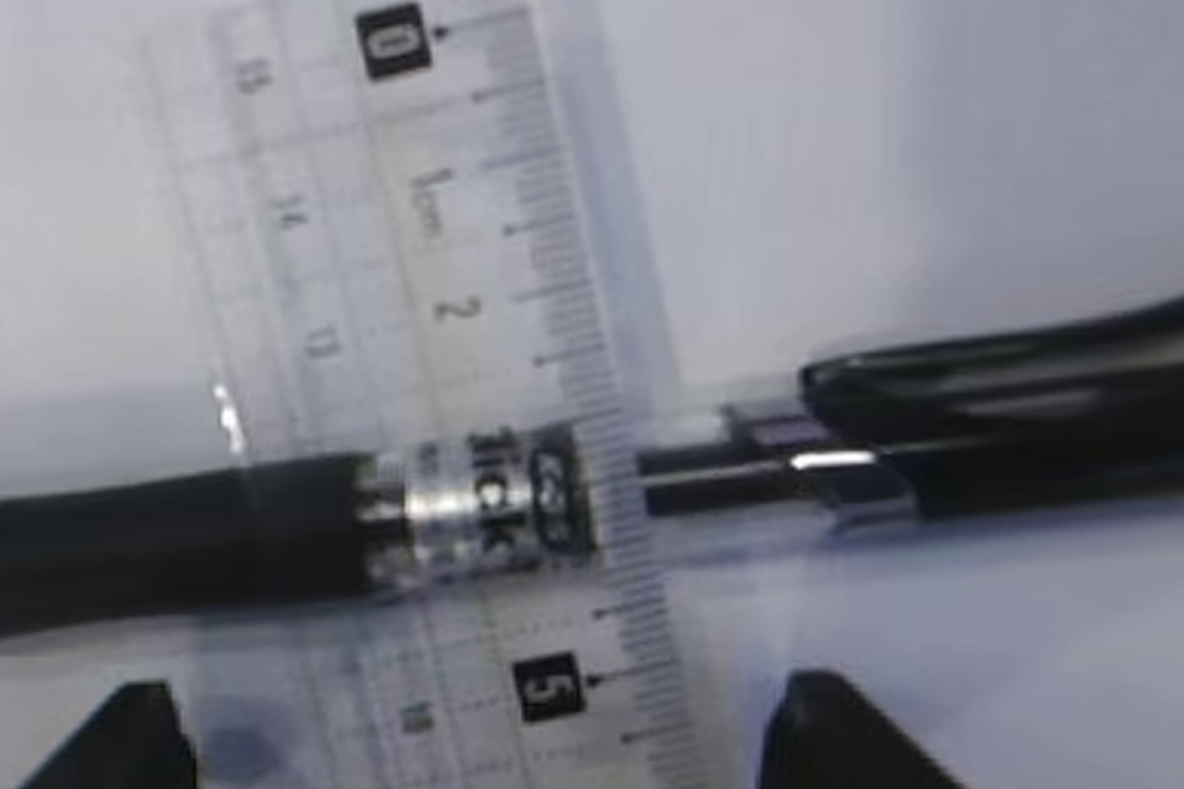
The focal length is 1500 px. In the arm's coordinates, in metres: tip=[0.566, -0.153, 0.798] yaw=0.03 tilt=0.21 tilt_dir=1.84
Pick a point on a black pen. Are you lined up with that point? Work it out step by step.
Black pen: pixel (504, 498)
Spot straight below the gripper: (462, 720)
Error right in the picture ≈ 0.004 m
Error up in the picture ≈ 0.019 m
Picture right, in the arm's axes = (cos(yaw), sin(yaw)) = (cos(0.03), sin(0.03)) = (1.000, 0.030)
Picture up, in the arm's axes = (-sin(yaw), cos(yaw)) = (-0.030, 1.000)
Move = error right · picture right + error up · picture up = 0.004 · (1.000, 0.030) + 0.019 · (-0.030, 1.000) = (0.003, 0.019) m
Goal = tip + move = (0.566, -0.153) + (0.003, 0.019) = (0.569, -0.134) m
Length of the move = √(0.003² + 0.019²) = 0.019 m
Lined up (within 0.02 m)? 0.019 < 0.02, so yes
